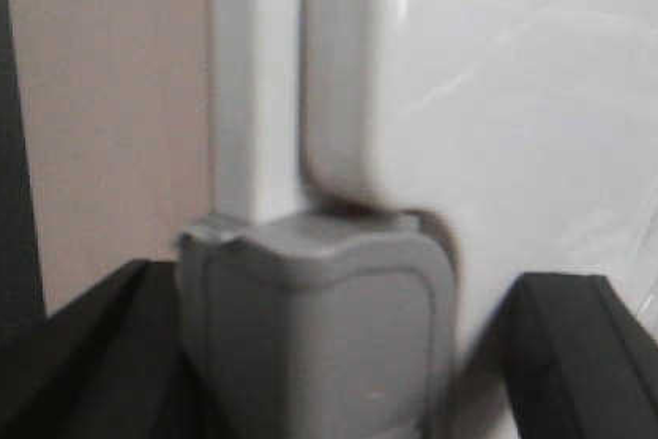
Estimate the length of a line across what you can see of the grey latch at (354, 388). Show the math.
Physical size ≈ 3.0 cm
Endpoints: (209, 388), (442, 388)
Size in the image = 442 - 209 = 233 px
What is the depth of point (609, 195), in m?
0.130
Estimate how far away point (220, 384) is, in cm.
9.2
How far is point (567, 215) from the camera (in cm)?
11.9
